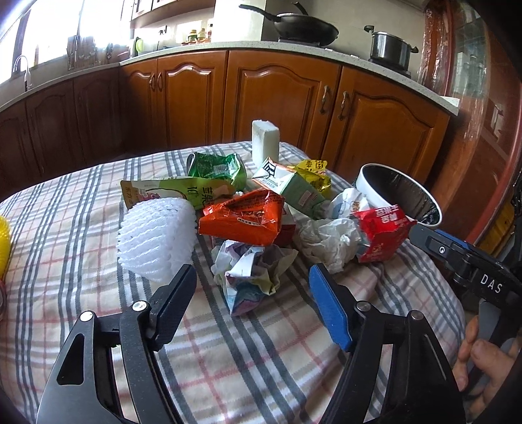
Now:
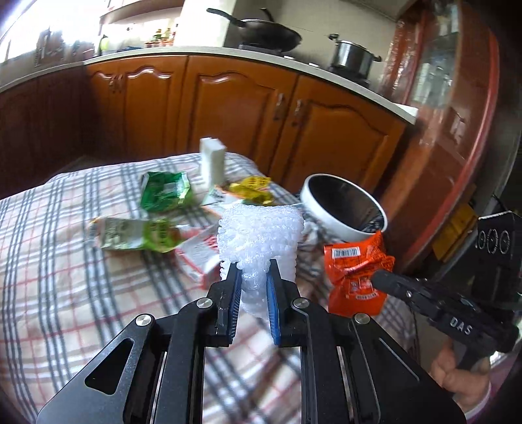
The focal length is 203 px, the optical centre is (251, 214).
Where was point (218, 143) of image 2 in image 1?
[270, 125]
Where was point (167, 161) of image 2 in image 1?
[214, 147]
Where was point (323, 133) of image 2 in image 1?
[370, 126]
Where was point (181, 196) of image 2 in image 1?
[233, 177]
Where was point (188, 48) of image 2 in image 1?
[227, 43]
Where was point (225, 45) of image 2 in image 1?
[263, 39]
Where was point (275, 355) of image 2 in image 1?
[335, 357]
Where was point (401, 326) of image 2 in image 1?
[458, 327]
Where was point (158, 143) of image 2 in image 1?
[202, 139]
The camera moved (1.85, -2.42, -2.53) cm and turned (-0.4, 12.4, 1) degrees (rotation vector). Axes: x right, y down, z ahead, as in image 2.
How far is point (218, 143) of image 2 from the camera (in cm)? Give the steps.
Same point in image 1: (270, 125)
Lens distortion: too large to triangulate
Depth ≈ 31.2 cm
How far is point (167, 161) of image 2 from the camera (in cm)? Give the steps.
Same point in image 1: (214, 147)
Lens distortion: too large to triangulate
Depth ≈ 38.1 cm
